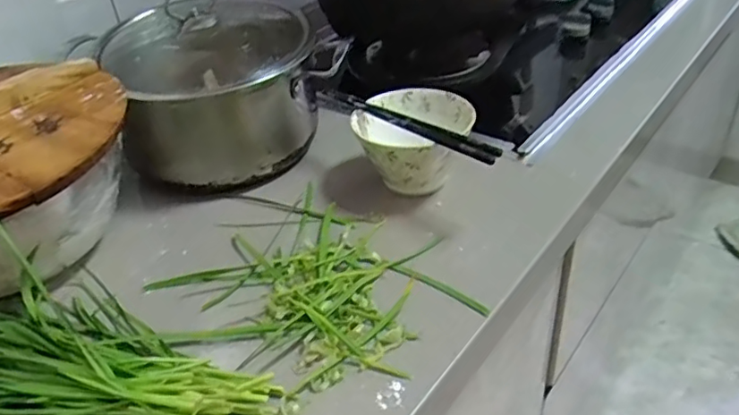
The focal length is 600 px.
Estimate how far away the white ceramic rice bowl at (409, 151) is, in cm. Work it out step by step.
Edges: (349, 118), (476, 118)
True size ≈ 13.4 cm
Size in pixels = 476 - 349 = 127 px
Depth = focal length × true size / size in pixels = 600 × 13.4 / 127 = 63.3 cm
